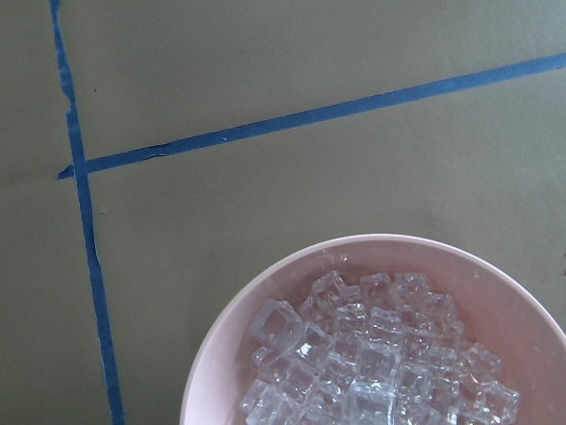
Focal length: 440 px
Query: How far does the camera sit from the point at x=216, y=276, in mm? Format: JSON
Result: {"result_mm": 328}
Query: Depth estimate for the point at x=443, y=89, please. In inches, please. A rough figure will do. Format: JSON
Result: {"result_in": 13}
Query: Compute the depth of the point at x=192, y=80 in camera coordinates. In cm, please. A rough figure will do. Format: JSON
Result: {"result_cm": 34}
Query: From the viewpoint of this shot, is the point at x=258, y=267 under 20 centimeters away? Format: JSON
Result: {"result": false}
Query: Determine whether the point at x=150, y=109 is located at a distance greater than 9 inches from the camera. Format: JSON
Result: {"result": true}
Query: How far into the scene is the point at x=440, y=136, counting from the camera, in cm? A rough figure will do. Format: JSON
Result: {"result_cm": 33}
